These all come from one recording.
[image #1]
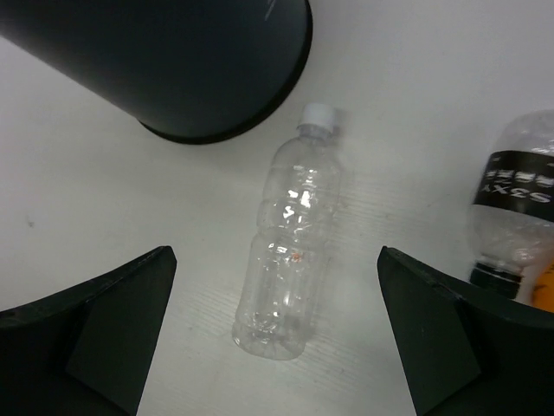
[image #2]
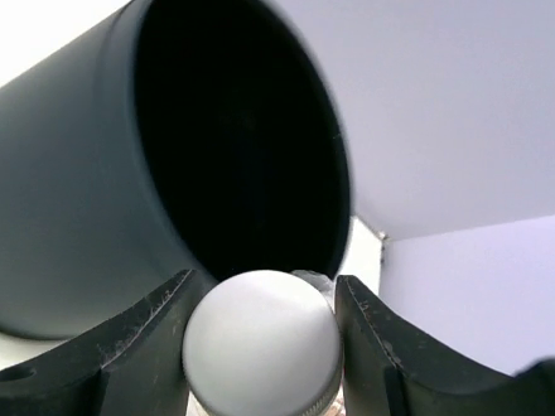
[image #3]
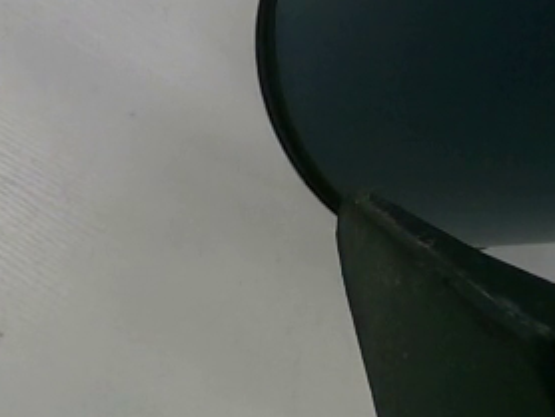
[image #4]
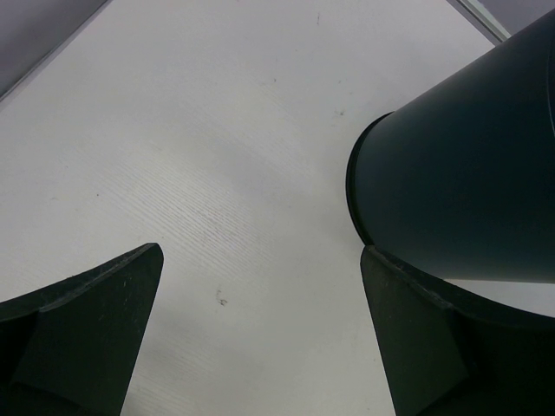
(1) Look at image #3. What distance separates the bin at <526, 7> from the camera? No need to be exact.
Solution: 29 centimetres
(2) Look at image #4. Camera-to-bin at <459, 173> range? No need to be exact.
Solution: 27 centimetres
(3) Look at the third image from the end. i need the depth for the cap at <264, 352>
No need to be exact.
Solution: 12 centimetres
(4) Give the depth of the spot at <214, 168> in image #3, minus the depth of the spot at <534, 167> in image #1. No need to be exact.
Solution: 19 centimetres
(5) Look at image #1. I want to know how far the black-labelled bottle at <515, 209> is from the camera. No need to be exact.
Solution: 23 centimetres
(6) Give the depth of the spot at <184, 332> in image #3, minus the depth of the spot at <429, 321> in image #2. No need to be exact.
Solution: -54 centimetres
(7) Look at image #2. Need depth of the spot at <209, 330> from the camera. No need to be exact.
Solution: 12 centimetres
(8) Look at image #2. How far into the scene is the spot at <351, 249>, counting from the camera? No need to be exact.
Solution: 96 centimetres
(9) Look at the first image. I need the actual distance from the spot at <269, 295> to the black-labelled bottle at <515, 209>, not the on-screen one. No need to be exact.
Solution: 20 centimetres
